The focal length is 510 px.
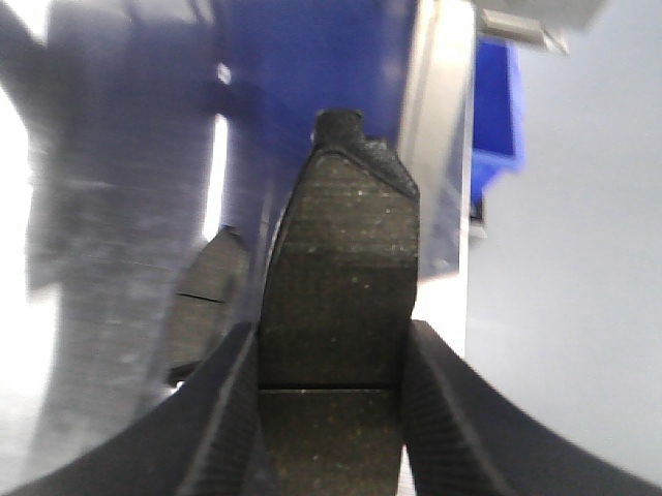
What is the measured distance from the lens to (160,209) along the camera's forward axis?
388 millimetres

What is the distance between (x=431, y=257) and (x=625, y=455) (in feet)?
3.405

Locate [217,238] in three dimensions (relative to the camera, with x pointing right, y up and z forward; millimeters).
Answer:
(-82, -5, 367)

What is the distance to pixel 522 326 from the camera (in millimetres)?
1223

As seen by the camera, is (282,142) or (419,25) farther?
(419,25)

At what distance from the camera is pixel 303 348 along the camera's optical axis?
116 mm

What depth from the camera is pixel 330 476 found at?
0.397 ft

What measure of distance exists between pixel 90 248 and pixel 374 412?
0.315 meters

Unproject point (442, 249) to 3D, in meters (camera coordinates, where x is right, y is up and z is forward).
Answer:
(0.080, -0.013, 0.373)

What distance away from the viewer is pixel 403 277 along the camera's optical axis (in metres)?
0.113

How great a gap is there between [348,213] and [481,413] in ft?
0.160

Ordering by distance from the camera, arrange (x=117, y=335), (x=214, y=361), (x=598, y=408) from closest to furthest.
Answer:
(x=214, y=361), (x=117, y=335), (x=598, y=408)

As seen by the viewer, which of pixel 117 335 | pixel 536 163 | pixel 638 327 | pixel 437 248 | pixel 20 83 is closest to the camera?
pixel 117 335

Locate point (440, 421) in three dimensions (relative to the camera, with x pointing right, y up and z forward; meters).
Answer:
(0.018, -0.031, 0.084)

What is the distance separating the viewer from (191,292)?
344 millimetres

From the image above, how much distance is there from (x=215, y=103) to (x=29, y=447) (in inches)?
11.18

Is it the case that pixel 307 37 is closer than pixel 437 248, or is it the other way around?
pixel 437 248

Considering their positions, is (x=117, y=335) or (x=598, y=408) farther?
(x=598, y=408)

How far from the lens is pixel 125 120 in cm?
42.8

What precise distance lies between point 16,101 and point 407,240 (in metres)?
0.446

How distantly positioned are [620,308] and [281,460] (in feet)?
4.440

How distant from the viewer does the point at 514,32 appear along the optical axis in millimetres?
577

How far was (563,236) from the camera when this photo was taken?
4.345ft
